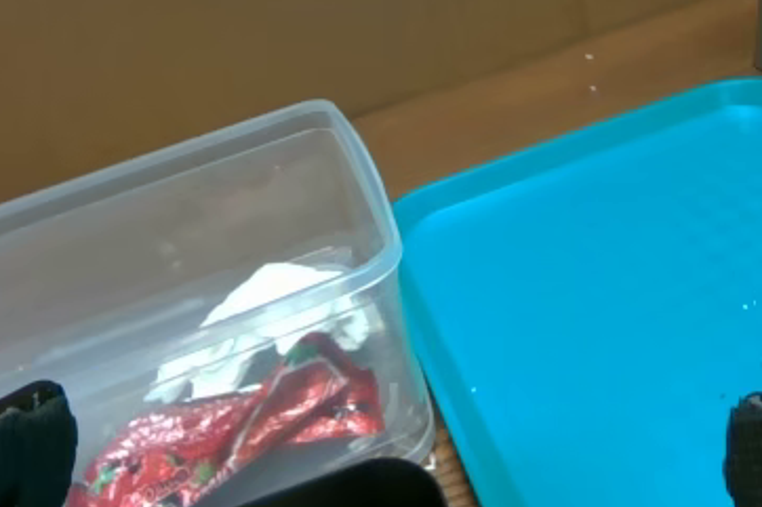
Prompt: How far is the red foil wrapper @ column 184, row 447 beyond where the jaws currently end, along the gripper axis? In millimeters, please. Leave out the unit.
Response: 141

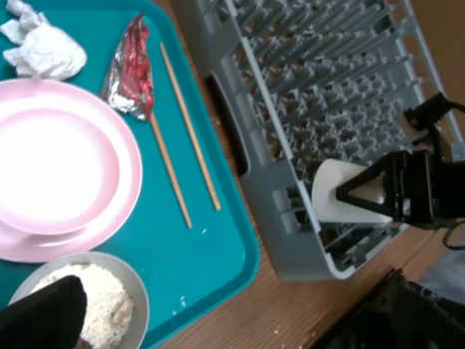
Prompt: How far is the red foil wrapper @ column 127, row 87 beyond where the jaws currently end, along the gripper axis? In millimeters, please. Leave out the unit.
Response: 308

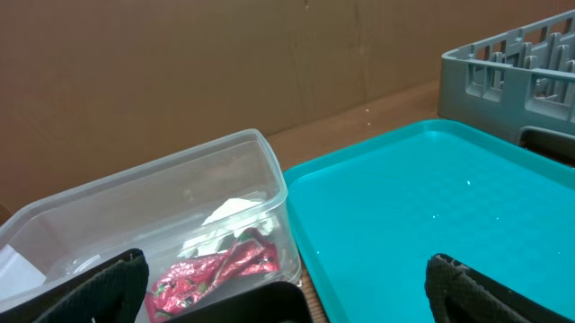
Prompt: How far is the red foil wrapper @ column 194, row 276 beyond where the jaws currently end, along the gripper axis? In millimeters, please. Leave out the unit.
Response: 141

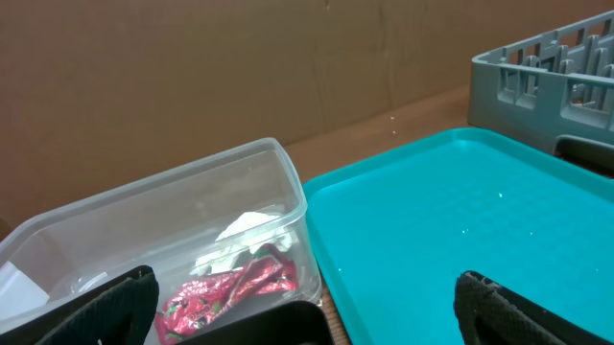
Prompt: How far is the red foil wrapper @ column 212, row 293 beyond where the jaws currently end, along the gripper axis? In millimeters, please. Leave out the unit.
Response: 142

